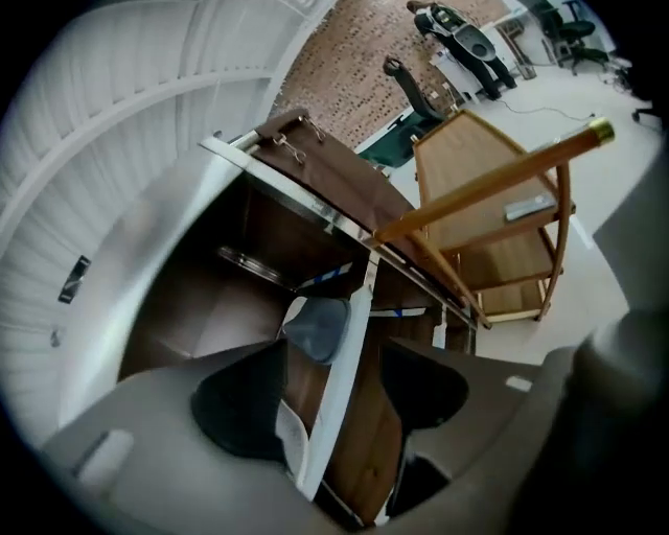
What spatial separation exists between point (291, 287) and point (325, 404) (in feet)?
1.440

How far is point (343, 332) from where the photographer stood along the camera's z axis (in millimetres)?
208

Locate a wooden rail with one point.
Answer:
[491,177]

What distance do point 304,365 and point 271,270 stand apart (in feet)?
1.181

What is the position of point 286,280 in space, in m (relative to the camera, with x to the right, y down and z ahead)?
(-0.177, 0.053, 0.568)

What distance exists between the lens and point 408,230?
0.736 feet

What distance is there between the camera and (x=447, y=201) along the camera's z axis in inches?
6.71

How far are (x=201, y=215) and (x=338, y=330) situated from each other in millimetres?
215

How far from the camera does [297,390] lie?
0.266 meters

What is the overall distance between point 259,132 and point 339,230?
0.641 ft

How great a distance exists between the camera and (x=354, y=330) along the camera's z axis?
0.693 ft

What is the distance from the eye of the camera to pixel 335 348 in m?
0.206

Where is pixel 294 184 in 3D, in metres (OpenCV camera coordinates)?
(-0.053, -0.107, 0.189)

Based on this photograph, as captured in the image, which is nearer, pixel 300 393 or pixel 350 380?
pixel 350 380

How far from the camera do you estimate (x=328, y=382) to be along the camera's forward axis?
20.1 centimetres

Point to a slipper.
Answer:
[317, 326]

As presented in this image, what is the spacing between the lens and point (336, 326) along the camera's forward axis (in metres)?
0.220

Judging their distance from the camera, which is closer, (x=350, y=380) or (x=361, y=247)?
(x=350, y=380)
